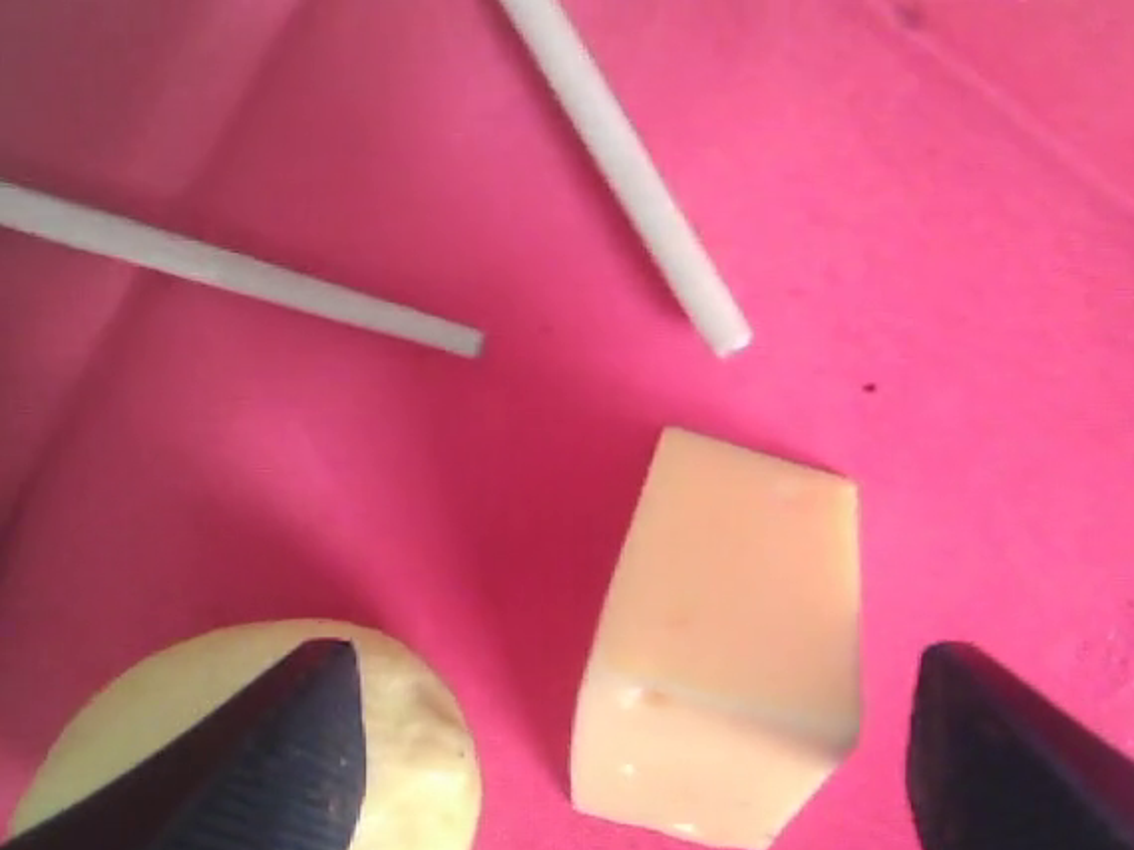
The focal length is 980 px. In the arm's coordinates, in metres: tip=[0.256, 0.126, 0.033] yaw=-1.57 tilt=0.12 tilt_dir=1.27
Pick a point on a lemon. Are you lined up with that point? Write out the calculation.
Lemon: pixel (416, 783)
Going straight down, the gripper lands at: (646, 709)
Error right in the picture ~ -0.032 m
Error up in the picture ~ -0.021 m
Picture right, in the arm's axes = (cos(yaw), sin(yaw)) = (cos(-1.57), sin(-1.57)) = (0.001, -1.000)
Picture up, in the arm's axes = (-sin(yaw), cos(yaw)) = (1.000, 0.001)
Move = error right * picture right + error up * picture up = -0.032 * (0.001, -1.000) + (-0.021) * (1.000, 0.001) = (-0.021, 0.032) m
New position = tip + move = (0.256, 0.126) + (-0.021, 0.032) = (0.235, 0.158) m
Distance to move = sqrt((-0.021)**2 + 0.032**2) = 0.038 m
Lined up (within 0.02 m)? 0.038 >= 0.02, so no
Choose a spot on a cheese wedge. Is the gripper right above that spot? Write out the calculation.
Cheese wedge: pixel (727, 626)
Going straight down, the gripper lands at: (646, 709)
Error right in the picture ~ 0.010 m
Error up in the picture ~ 0.008 m
Picture right, in the arm's axes = (cos(yaw), sin(yaw)) = (cos(-1.57), sin(-1.57)) = (0.001, -1.000)
Picture up, in the arm's axes = (-sin(yaw), cos(yaw)) = (1.000, 0.001)
Move = error right * picture right + error up * picture up = 0.010 * (0.001, -1.000) + 0.008 * (1.000, 0.001) = (0.008, -0.010) m
New position = tip + move = (0.256, 0.126) + (0.008, -0.010) = (0.264, 0.116) m
Distance to move = sqrt(0.008**2 + (-0.010)**2) = 0.013 m
Lined up (within 0.02 m)? 0.013 < 0.02, so yes
